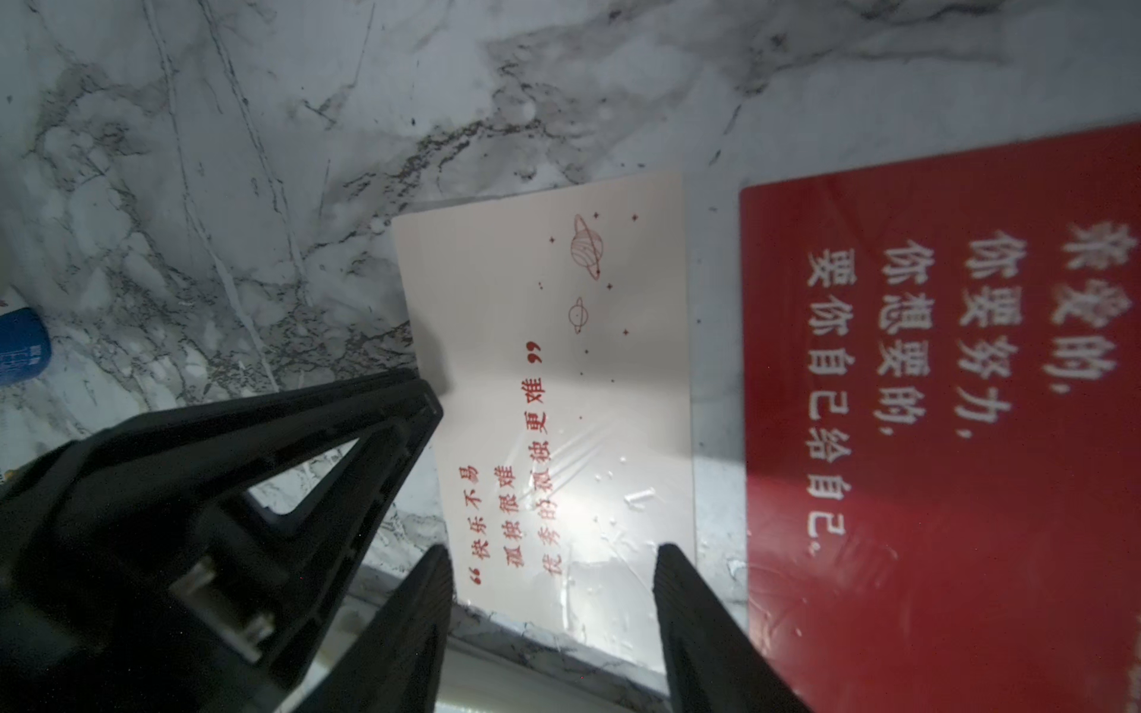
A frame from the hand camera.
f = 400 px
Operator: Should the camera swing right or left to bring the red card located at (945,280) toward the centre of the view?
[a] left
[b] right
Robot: b
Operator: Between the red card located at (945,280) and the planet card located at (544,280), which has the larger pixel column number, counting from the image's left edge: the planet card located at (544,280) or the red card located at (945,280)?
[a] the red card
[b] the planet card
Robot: a
